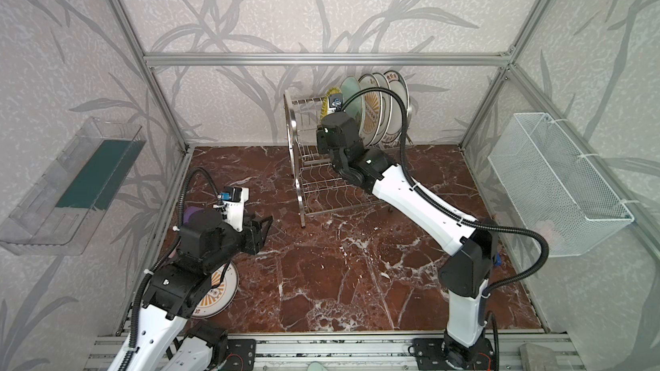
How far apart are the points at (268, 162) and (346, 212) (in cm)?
37.8
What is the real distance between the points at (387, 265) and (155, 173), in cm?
87.7
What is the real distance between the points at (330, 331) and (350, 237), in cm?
28.8
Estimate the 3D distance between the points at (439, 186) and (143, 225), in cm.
106.8
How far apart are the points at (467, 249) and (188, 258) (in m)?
0.459
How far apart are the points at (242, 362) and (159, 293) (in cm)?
39.3
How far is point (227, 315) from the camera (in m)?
0.819
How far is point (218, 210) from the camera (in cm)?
58.0
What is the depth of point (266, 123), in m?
1.209
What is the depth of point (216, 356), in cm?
66.2
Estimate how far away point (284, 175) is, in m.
1.133
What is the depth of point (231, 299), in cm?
83.0
